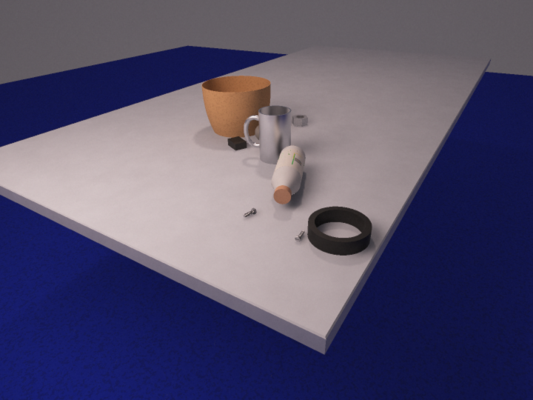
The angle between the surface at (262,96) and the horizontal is 88°.
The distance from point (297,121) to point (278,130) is 25.3 centimetres.
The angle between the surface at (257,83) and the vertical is 1°.
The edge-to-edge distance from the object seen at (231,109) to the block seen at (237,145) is 2.6 centimetres.
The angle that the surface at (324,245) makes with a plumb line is 0°.
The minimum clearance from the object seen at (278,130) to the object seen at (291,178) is 2.2 centimetres.
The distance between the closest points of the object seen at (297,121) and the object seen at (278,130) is 17.9 centimetres.
